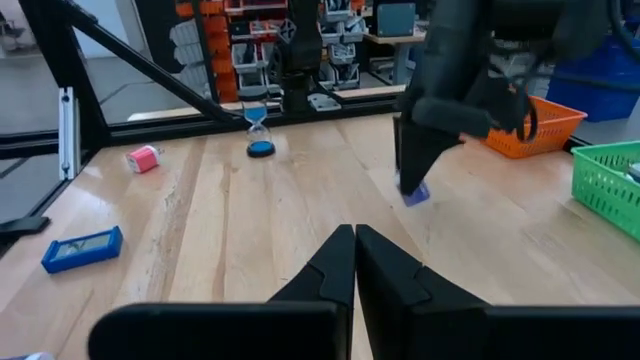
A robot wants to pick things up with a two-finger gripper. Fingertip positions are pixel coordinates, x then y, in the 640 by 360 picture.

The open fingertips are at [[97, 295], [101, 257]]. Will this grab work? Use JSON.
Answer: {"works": false, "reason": "finger_hits_object"}

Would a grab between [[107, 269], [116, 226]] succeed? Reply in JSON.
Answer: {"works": true}

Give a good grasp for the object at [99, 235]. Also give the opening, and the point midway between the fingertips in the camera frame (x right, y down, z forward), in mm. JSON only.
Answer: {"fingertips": [[38, 267], [132, 238]], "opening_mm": 85, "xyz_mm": [-242, 73, 333]}

